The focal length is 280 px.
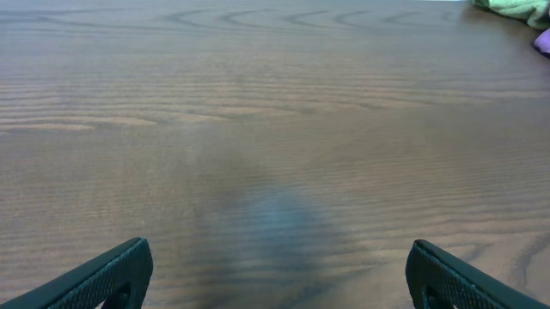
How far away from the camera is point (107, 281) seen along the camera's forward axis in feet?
0.239

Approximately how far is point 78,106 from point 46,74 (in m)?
0.082

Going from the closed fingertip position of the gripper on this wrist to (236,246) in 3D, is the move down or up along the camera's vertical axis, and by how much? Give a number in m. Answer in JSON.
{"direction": "down", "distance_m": 0.039}

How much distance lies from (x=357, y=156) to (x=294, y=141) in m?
0.068

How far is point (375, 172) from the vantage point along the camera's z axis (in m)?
0.283

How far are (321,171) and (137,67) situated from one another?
10.73 inches

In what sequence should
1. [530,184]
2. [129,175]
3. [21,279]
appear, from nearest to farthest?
1. [21,279]
2. [129,175]
3. [530,184]

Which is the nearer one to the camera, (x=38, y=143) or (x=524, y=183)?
(x=38, y=143)

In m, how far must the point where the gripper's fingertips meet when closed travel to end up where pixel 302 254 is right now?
0.136

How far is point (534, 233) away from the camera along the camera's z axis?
253mm

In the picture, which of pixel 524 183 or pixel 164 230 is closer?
pixel 164 230

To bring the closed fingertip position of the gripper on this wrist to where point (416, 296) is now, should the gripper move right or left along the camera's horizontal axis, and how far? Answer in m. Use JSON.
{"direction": "right", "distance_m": 0.046}

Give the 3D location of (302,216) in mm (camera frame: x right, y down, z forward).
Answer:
(22, 54, 243)

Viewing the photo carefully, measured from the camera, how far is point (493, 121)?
35.7cm

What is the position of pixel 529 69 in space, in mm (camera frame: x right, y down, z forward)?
(415, -140, 454)

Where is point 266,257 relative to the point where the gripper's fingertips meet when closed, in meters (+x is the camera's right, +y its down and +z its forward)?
(-0.007, 0.047, 0.122)

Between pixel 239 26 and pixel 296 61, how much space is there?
5.06 inches

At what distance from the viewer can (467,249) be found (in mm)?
237

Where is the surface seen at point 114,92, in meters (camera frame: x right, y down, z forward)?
(-0.190, -0.073, 0.324)

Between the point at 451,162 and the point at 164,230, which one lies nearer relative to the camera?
the point at 164,230

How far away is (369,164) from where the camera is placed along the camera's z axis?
289mm

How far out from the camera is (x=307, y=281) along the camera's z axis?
0.209 metres

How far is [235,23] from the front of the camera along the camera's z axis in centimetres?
46.1

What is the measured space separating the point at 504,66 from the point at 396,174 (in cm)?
34.5

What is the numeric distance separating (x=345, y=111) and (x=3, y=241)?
1.110ft

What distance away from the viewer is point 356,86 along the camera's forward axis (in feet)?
1.239

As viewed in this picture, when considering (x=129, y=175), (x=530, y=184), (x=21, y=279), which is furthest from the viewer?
(x=530, y=184)
